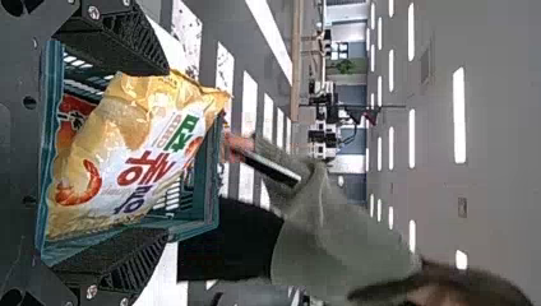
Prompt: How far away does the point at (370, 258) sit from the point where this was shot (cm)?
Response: approx. 76.6 cm

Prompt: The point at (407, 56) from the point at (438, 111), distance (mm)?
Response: approx. 2729 mm

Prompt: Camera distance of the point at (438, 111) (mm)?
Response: approx. 4539 mm

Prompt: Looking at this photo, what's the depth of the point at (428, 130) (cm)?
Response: approx. 504.9 cm

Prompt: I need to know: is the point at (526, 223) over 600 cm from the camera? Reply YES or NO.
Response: NO

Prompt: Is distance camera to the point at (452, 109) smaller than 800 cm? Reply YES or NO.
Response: YES

